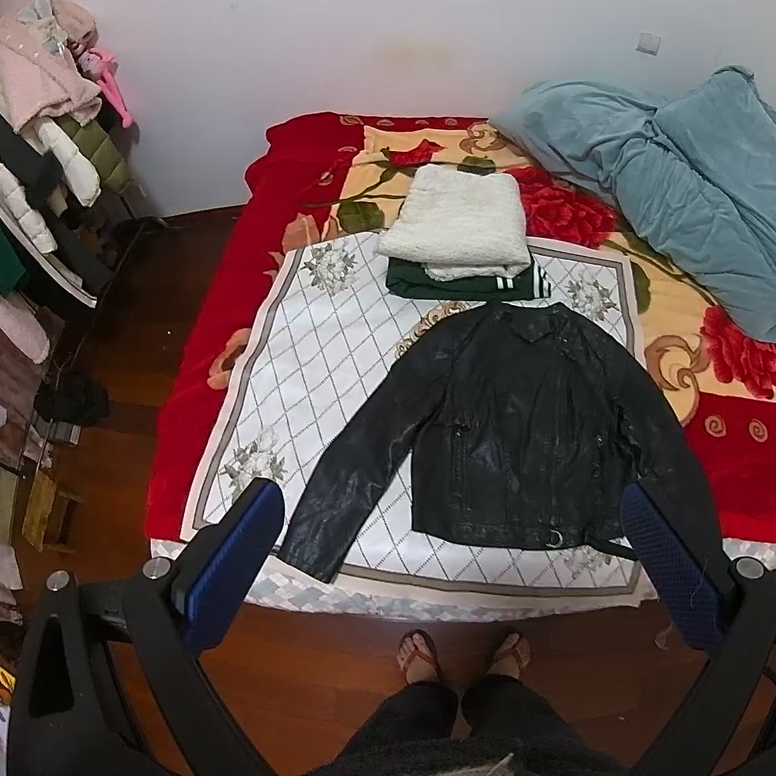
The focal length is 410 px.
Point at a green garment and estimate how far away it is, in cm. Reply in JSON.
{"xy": [407, 279], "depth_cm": 92.0}
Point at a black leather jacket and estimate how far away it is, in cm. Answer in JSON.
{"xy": [526, 418], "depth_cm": 81.0}
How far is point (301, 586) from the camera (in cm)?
64.5
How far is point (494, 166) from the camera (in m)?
1.24
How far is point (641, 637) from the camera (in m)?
0.97
